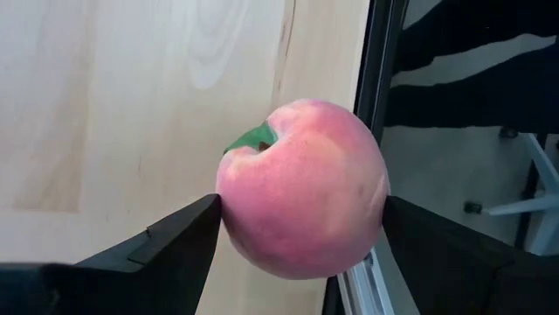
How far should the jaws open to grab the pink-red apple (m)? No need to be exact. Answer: 0.06 meters
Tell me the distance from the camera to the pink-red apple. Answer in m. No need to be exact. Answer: 0.09 meters
